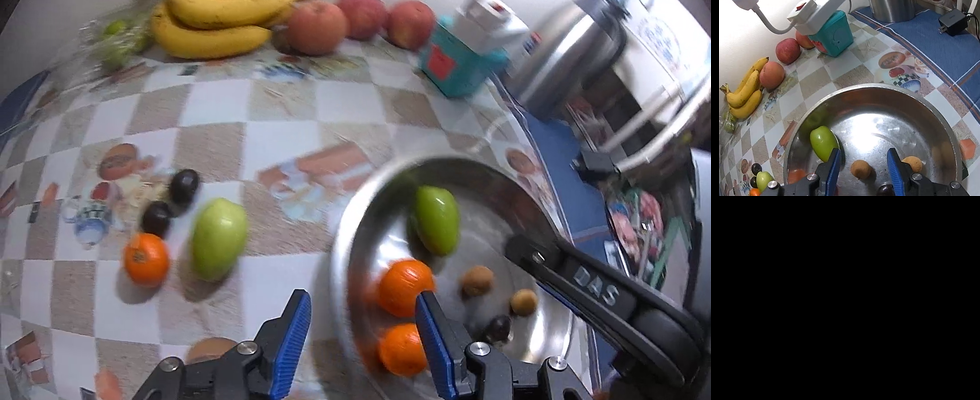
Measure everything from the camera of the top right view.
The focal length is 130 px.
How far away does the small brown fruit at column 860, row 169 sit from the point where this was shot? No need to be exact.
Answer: 15 cm
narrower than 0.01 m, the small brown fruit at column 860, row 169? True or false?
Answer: False
